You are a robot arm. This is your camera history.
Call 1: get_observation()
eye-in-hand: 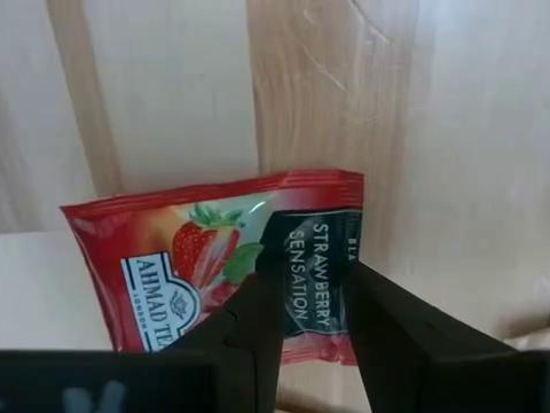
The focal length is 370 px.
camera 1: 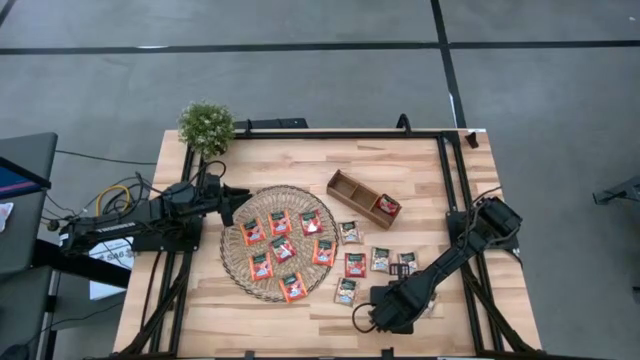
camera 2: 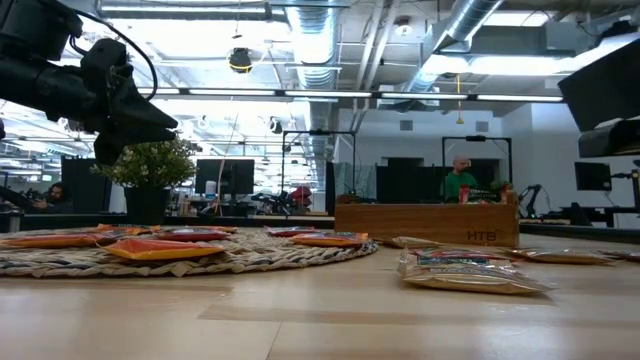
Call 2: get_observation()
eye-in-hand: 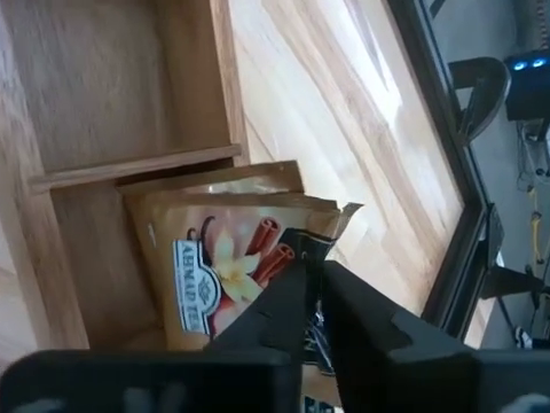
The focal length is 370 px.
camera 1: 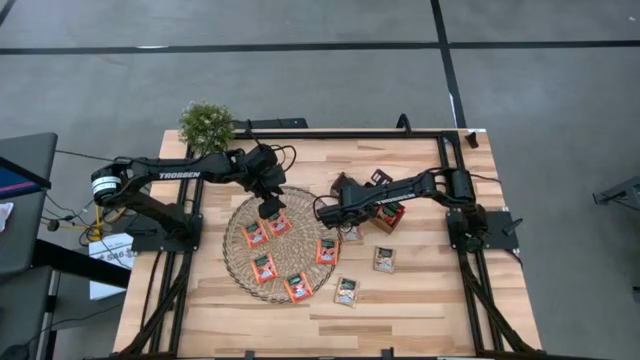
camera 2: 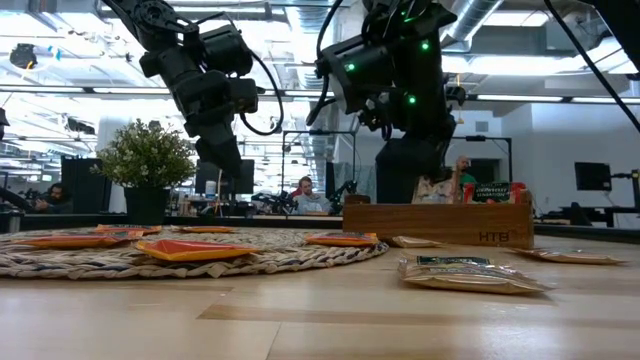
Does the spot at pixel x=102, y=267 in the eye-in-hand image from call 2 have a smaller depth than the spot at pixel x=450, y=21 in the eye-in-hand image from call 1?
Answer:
Nope
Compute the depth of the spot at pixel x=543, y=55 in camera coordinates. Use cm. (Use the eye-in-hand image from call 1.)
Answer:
8.1 cm
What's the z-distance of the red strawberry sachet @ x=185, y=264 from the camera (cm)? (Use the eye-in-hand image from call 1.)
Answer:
9.5 cm
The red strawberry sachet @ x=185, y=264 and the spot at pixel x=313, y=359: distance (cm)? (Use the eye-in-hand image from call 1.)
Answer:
4.8 cm
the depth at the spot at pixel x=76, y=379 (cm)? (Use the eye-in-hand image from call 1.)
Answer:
3.6 cm
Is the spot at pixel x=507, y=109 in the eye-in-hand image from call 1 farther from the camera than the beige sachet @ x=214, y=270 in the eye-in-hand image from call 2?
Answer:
Nope
